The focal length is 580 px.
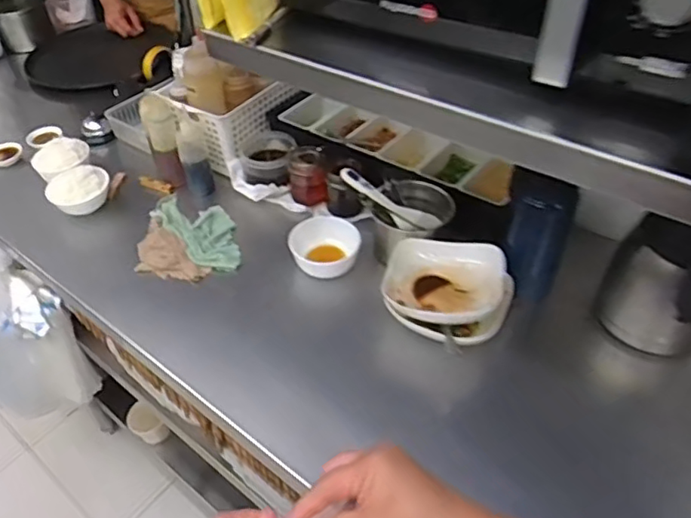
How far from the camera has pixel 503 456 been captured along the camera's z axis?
77.1cm

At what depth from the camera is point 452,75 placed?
578 mm

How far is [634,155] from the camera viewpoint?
508 millimetres

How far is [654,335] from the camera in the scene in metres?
0.753

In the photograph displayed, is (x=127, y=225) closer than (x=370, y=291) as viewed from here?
No

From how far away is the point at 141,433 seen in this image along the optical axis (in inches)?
54.33

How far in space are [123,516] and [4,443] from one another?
46.4 cm

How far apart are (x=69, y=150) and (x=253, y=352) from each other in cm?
57.4

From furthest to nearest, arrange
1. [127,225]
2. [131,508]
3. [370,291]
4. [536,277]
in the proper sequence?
[131,508] > [127,225] > [370,291] > [536,277]

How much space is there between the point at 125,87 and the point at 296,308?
0.696 meters

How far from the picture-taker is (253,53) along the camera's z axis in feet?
2.061

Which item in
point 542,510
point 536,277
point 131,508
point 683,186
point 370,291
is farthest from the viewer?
point 131,508

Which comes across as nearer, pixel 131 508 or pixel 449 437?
pixel 449 437

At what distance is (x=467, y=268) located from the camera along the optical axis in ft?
2.684

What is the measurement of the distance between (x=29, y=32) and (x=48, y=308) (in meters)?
0.890

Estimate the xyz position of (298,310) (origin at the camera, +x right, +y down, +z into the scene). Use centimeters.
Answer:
(-7.5, 7.7, 88.0)

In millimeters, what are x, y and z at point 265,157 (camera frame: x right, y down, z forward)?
(-152, -190, 1071)

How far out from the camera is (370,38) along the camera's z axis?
63.0cm

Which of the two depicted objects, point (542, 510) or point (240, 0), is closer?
point (240, 0)

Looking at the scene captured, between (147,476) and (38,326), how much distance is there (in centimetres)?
59.9

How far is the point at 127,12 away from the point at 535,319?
1.378m

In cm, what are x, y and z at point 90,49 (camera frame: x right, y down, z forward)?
(-70.1, -57.4, 151.3)

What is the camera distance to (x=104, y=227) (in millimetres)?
1012
